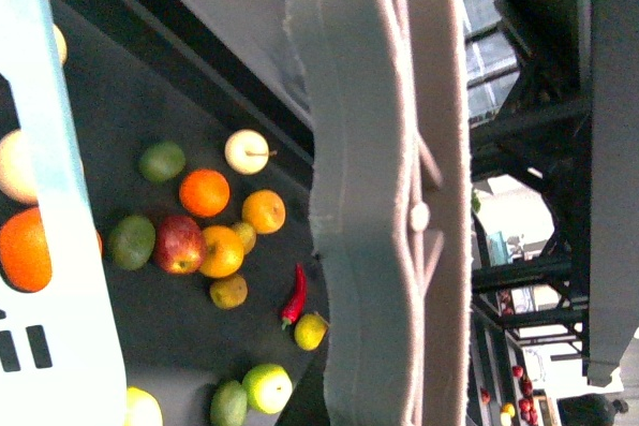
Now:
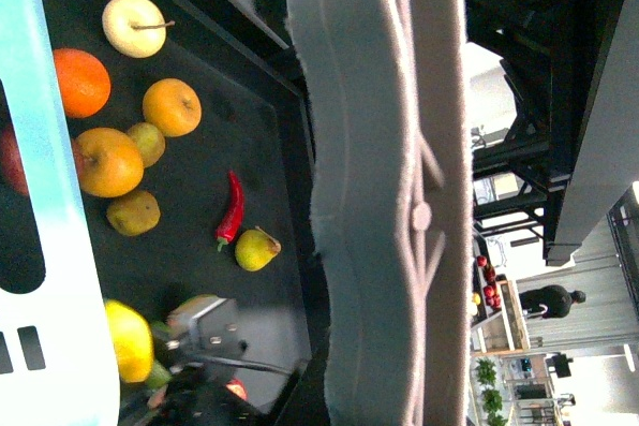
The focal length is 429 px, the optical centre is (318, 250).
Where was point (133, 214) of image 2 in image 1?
[229, 291]
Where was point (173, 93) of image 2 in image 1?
[267, 201]
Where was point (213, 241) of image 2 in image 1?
[280, 320]
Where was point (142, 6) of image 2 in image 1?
[255, 140]
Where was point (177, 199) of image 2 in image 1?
[257, 282]
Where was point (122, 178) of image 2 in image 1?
[228, 264]
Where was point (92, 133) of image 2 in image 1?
[212, 229]
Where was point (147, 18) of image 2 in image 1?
[257, 148]
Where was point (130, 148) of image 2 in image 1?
[236, 242]
